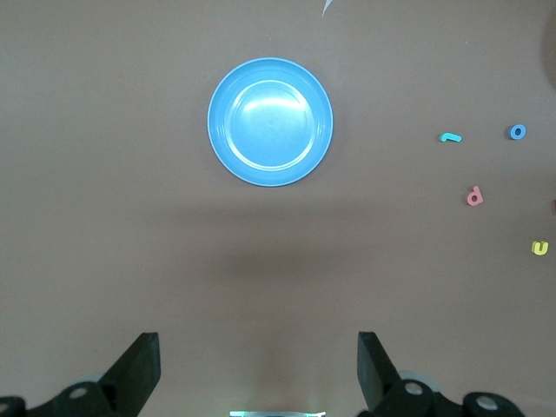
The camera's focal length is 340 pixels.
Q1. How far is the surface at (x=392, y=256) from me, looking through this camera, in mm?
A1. 603 mm

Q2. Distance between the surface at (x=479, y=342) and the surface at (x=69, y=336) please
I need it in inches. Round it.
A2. 31 in

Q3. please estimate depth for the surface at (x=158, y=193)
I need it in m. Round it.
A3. 0.57 m

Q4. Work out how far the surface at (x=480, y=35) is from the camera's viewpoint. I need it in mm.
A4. 527 mm

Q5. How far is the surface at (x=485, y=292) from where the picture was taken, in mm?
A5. 620 mm

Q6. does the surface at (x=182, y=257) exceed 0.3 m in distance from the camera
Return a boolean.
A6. True

